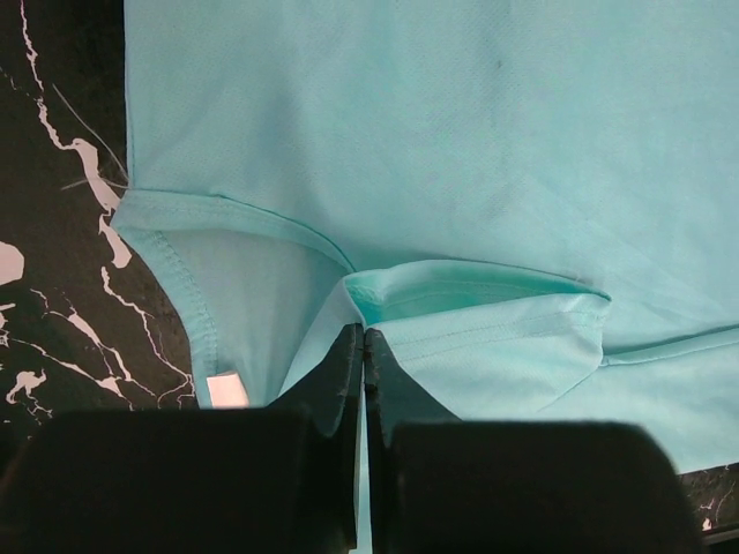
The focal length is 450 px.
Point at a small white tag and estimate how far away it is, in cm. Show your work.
Location: (226, 389)
Opposite edges: (210, 395), (244, 388)
Size in pixels = sqrt((244 - 210)^2 + (395 - 388)^2) = 35 px
Actual size ≈ 1.6 cm
Depth = focal length * actual size / size in pixels = 450 * 1.6 / 35 = 20.6 cm
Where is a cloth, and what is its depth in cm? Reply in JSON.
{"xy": [491, 181], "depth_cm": 19.6}
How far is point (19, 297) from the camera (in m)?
0.187
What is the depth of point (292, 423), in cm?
3.6
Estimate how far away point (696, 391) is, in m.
0.266
